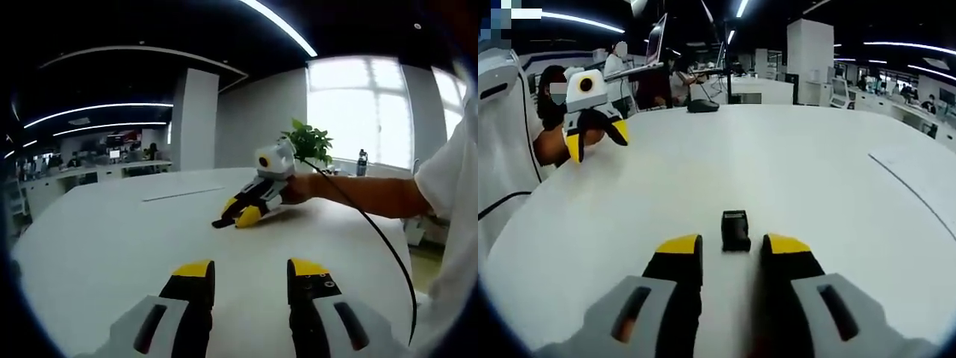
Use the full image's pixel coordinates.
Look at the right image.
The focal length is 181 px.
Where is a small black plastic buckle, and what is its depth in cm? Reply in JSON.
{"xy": [736, 230], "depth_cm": 12.3}
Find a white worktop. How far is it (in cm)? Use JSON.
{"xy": [820, 178], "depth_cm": 20.1}
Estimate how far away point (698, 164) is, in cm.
23.6
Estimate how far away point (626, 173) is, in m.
0.217
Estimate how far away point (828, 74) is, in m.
3.248
